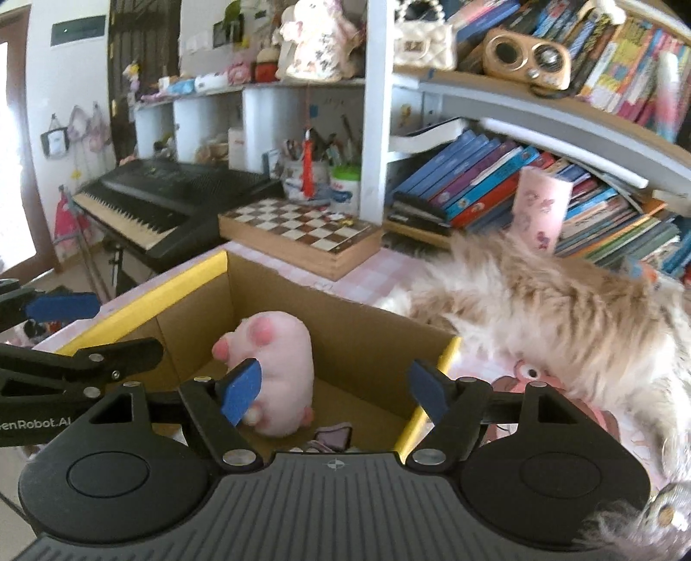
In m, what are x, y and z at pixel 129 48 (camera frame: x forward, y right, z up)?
(1.284, -1.276, 1.492)

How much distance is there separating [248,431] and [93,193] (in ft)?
3.605

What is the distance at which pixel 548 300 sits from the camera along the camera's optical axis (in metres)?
0.297

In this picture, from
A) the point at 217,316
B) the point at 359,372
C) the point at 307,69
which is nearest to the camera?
the point at 359,372

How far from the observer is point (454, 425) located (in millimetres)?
67

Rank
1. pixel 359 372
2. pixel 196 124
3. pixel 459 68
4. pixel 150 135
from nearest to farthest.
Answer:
pixel 359 372 → pixel 459 68 → pixel 196 124 → pixel 150 135

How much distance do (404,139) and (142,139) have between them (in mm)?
1208

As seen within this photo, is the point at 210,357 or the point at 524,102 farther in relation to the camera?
the point at 524,102

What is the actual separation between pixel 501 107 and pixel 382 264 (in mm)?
393

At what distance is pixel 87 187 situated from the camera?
0.967m

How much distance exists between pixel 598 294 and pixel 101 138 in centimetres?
270.5

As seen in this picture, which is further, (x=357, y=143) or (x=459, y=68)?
(x=357, y=143)

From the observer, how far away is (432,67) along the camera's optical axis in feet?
1.304

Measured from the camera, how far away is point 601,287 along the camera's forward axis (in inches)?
11.62

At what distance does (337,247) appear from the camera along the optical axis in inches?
18.58

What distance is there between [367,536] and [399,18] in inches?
23.79

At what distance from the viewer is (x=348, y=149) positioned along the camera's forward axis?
0.745m

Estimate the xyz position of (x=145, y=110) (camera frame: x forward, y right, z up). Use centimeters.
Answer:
(105.5, -80.1, 75.3)

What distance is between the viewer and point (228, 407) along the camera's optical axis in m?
0.094

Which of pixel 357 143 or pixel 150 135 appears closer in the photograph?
pixel 357 143

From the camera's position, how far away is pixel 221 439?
0.202 ft

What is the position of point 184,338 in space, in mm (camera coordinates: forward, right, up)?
(289, -146, -50)

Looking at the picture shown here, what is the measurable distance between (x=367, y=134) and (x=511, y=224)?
27.9 cm
